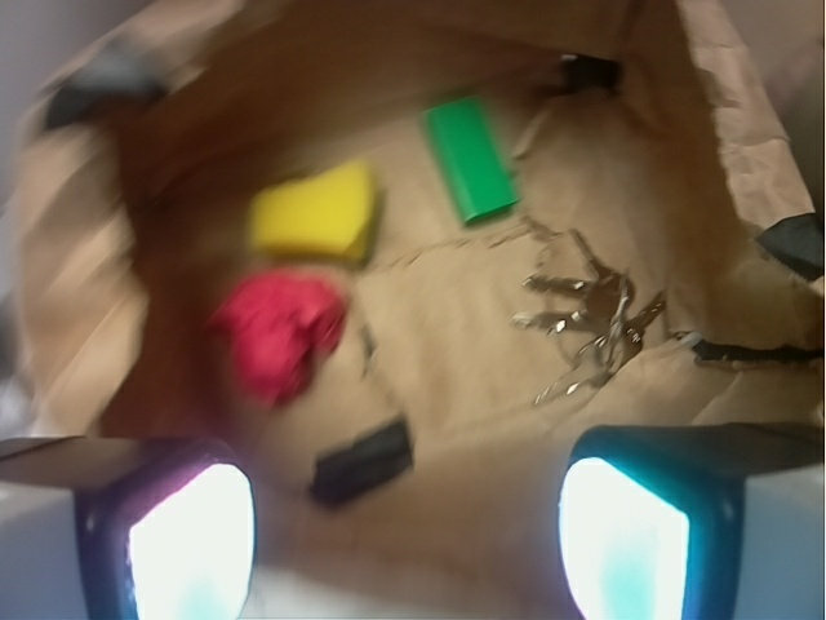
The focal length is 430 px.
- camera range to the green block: 8 inches
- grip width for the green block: 1 inch
